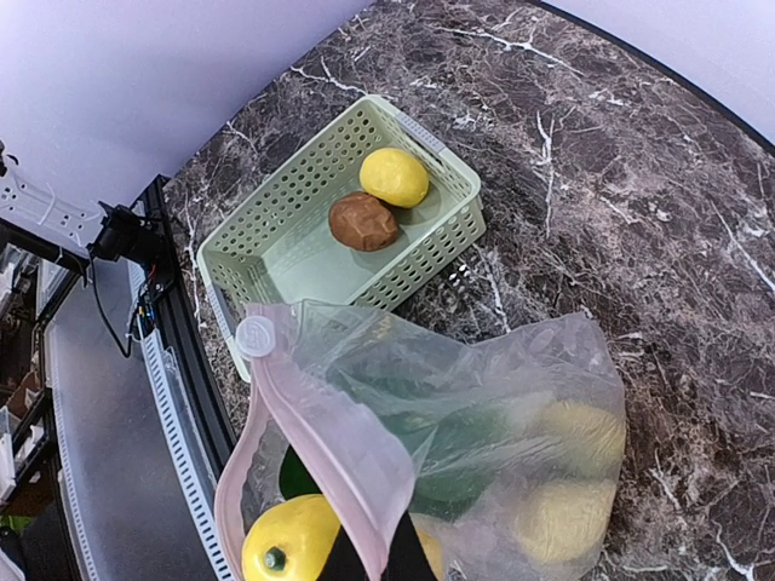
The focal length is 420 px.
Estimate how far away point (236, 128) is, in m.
0.696
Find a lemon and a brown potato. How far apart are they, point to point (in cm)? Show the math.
Lemon: at (395, 176), depth ≈ 43.2 cm
Brown potato: at (362, 222), depth ≈ 42.2 cm
Gap across the image ≈ 6.2 cm
Depth gap = 43.2 − 42.2 = 1.0 cm
Straight-line distance = √(gap across the image² + depth gap²) = √(6.2² + 1.0²) = 6.3 cm
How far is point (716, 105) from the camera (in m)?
0.342
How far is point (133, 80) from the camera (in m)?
0.604
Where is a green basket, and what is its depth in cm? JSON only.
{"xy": [280, 260], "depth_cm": 52.8}
